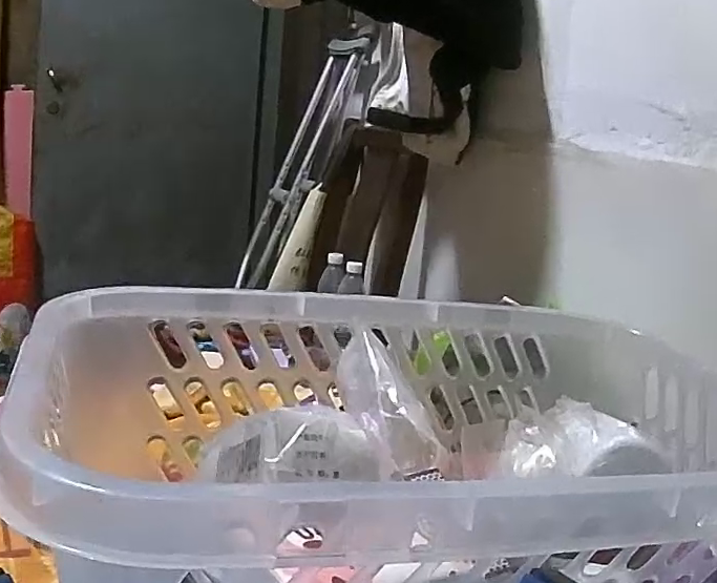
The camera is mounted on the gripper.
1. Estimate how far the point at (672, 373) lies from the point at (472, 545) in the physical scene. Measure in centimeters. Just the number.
21.0
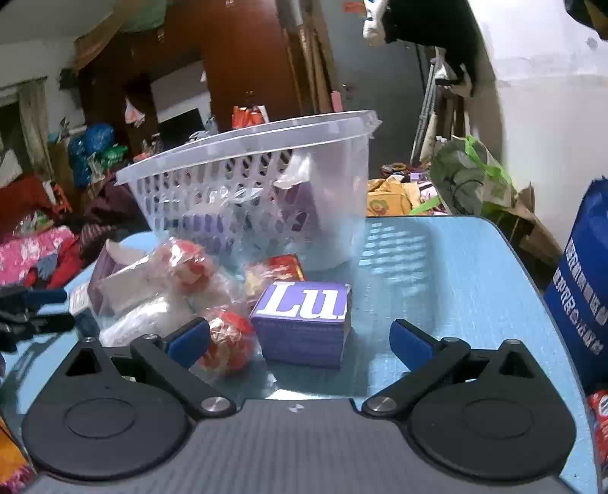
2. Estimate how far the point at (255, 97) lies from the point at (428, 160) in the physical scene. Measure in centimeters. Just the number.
152.6
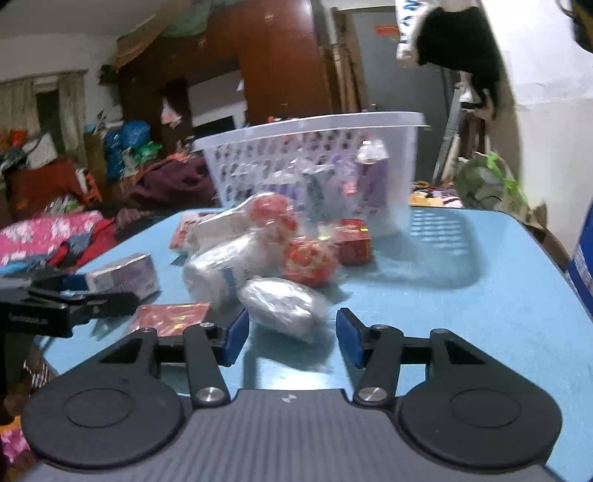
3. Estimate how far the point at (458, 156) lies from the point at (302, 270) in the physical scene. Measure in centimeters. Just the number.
171.9
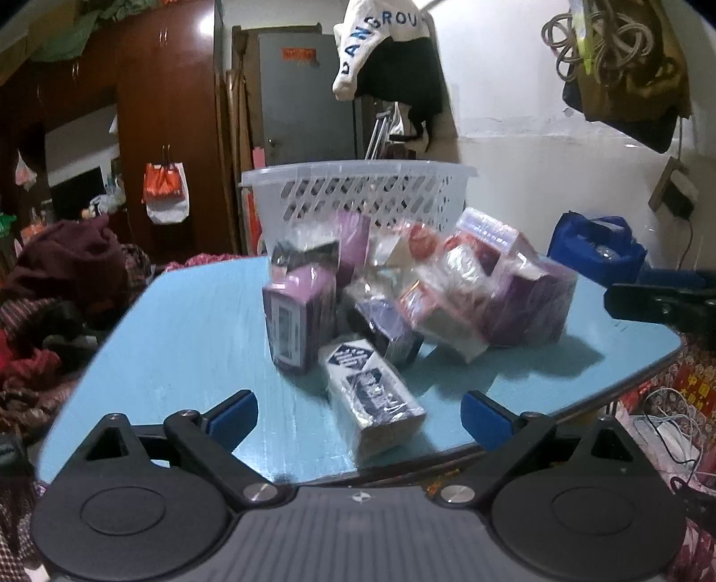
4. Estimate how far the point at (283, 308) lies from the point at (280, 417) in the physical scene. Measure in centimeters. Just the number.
6.8
